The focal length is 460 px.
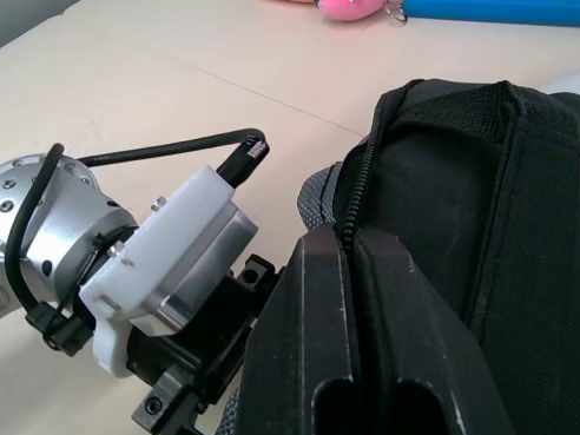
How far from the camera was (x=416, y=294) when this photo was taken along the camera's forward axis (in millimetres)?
69

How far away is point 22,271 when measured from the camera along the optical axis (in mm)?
192

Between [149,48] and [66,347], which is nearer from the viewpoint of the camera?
[66,347]

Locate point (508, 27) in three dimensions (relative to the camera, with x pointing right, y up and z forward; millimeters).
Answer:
(197, 171, 402)

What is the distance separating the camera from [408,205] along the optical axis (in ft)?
0.385

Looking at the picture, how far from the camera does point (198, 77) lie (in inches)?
17.40

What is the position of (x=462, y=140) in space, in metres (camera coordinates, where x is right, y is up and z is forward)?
(0.048, 0.021, 0.126)

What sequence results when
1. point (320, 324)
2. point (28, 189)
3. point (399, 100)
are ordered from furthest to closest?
1. point (28, 189)
2. point (399, 100)
3. point (320, 324)

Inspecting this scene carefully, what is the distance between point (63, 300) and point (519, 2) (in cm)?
42.1

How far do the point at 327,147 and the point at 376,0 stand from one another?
0.610 ft

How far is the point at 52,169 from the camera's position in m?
0.196

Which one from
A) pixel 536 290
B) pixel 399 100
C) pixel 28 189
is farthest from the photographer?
pixel 28 189

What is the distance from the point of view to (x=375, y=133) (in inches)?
5.05

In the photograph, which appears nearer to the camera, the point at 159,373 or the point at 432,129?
the point at 432,129

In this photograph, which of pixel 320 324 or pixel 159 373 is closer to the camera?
pixel 320 324

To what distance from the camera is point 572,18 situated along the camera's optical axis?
0.378m

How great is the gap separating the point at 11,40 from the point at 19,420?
2.021 ft

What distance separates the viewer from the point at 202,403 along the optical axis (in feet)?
0.591

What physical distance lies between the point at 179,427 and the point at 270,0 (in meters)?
0.473

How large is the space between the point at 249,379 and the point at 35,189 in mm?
165

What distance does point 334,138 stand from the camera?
1.142ft

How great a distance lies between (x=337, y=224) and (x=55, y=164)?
6.01 inches

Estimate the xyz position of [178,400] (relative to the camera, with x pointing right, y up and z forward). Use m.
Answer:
(-0.040, -0.066, 0.173)
